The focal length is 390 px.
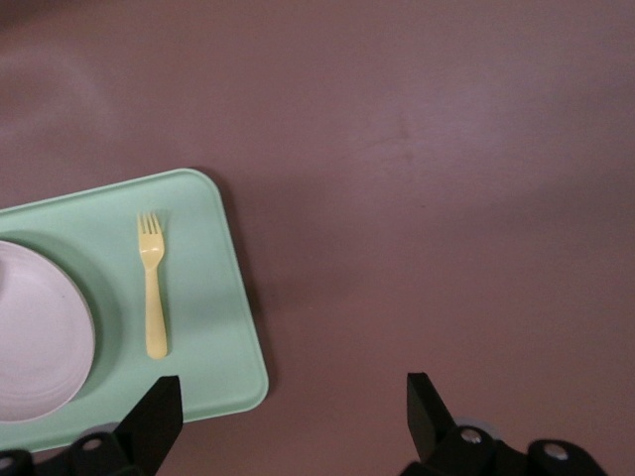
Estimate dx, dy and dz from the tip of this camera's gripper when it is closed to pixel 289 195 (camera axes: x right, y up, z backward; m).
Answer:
(-0.020, 0.104, -0.221)

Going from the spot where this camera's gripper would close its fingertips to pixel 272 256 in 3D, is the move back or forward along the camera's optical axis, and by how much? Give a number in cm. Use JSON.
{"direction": "forward", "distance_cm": 23.3}

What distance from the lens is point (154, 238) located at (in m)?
0.389

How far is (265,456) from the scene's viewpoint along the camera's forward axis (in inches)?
17.29

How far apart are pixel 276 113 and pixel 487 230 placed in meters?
0.241

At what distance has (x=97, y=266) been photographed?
0.397 m

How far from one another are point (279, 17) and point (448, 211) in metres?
0.247

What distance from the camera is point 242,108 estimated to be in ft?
1.213

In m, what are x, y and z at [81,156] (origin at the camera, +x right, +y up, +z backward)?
(-0.237, 0.083, -0.379)

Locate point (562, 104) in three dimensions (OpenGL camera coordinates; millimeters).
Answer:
(232, 130, -365)

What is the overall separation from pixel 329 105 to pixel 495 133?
16.3 cm

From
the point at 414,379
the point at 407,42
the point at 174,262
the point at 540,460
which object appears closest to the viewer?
the point at 540,460

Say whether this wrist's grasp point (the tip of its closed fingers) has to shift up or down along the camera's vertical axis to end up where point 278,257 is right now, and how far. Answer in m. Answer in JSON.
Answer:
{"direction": "up", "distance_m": 0.042}

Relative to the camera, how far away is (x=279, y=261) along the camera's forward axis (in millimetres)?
397

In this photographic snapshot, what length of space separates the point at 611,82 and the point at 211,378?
49.9 centimetres

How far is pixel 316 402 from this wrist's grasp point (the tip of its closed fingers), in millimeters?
289

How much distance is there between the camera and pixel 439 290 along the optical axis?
1.313 ft

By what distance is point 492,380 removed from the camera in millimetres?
418

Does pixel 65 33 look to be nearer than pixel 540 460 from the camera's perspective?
No

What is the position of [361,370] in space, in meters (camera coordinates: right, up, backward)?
(0.045, -0.143, -0.418)

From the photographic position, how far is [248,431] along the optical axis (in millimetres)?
433

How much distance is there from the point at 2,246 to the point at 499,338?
0.519m

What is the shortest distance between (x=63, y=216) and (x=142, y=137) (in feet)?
0.384

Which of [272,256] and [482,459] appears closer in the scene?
[482,459]

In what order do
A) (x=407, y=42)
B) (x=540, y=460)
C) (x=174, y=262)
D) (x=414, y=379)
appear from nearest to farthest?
(x=540, y=460), (x=414, y=379), (x=407, y=42), (x=174, y=262)

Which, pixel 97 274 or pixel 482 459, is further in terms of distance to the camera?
pixel 97 274

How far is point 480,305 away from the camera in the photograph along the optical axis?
40.3 centimetres
